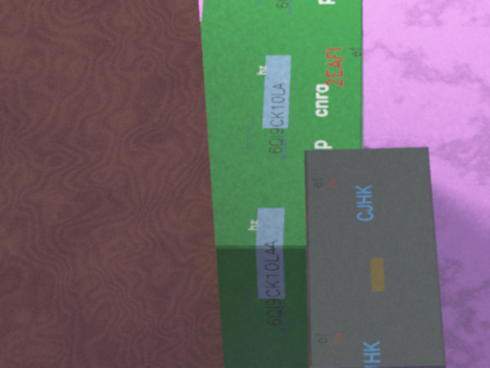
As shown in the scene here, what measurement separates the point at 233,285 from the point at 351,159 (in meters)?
0.11

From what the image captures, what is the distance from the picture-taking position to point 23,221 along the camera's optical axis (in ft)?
2.06

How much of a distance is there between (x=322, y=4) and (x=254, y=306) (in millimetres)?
139

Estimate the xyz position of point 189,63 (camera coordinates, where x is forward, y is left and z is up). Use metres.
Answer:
(0.612, 0.015, 0.032)

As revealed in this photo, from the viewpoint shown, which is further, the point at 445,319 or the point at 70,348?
the point at 445,319

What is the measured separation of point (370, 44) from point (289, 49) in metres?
0.15

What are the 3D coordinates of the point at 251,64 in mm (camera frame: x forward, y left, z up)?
(865, -2, 45)

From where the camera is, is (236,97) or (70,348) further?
(236,97)

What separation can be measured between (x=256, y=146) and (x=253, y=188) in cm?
2.2

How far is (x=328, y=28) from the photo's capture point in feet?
2.88

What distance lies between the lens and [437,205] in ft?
3.08

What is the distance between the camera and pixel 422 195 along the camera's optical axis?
69.5cm

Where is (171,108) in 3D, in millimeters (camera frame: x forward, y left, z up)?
(621, 20, 20)

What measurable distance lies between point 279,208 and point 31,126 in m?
0.21

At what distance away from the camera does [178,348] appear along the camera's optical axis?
683 mm

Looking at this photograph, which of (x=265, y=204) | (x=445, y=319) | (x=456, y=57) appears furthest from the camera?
(x=456, y=57)

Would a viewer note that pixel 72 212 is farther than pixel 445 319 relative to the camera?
No

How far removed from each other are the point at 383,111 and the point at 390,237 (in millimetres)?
306

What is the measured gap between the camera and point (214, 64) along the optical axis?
0.87 m

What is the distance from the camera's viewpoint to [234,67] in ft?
2.83

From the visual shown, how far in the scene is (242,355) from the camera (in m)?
0.83

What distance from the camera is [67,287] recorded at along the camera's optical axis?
0.65 m

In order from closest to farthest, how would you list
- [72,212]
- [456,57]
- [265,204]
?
[72,212]
[265,204]
[456,57]
